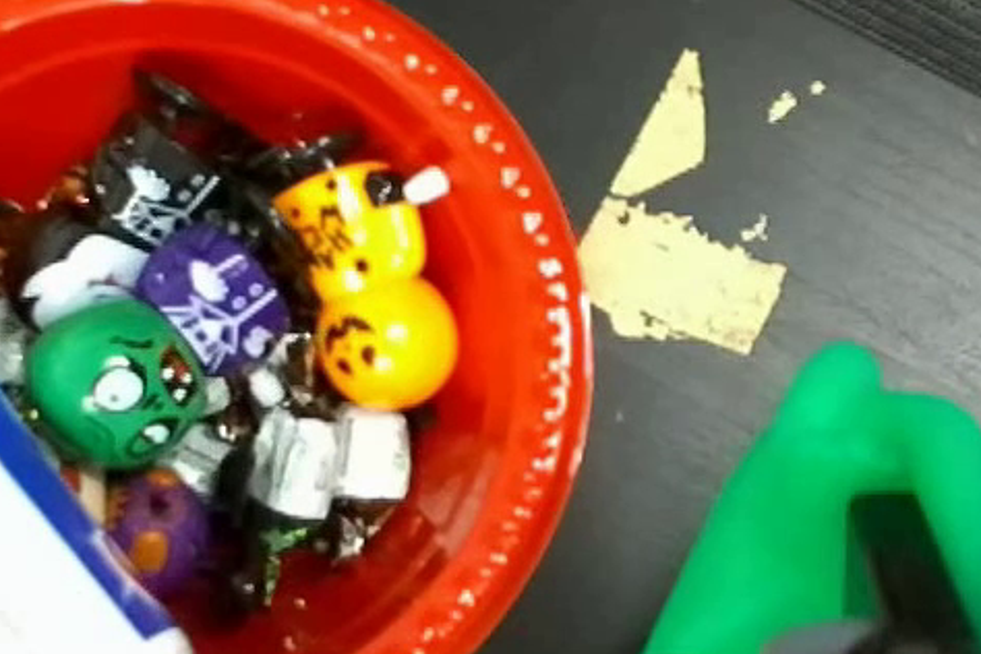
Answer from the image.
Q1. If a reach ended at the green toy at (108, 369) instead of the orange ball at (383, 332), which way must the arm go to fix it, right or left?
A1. right

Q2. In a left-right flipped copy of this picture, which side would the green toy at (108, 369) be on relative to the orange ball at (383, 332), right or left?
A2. right

